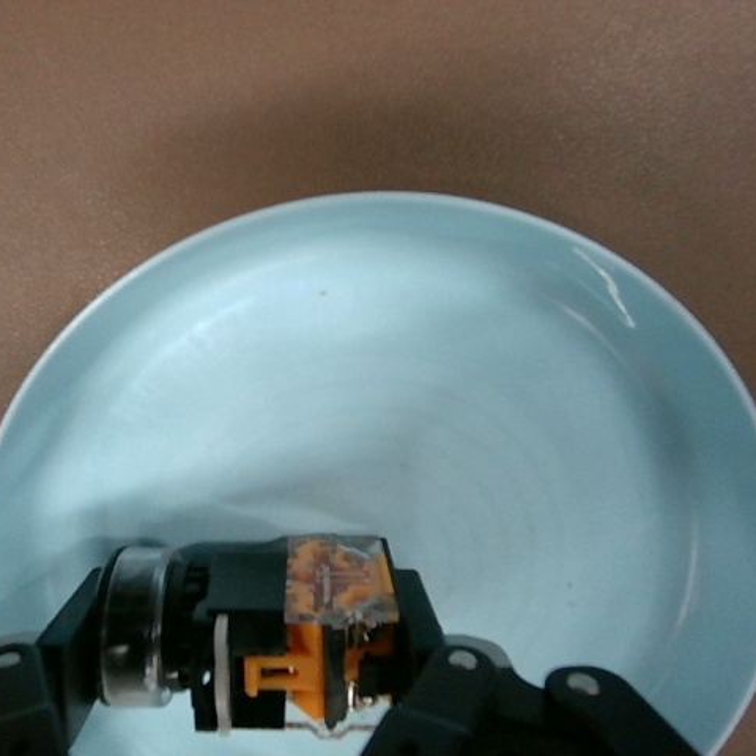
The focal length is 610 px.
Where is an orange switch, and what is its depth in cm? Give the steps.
Position in the image: (318, 607)
Endpoints: (300, 706), (363, 537)
Apparent span = √((363 - 300)² + (706 - 537)²) = 180 px
Physical span ≈ 4.0 cm
Depth = focal length × physical span / apparent span = 610 × 4.0 / 180 = 13.6 cm
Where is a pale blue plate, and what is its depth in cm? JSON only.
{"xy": [413, 380], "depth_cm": 14.1}
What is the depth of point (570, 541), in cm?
15.0
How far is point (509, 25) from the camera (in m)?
0.129
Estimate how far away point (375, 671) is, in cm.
12.3
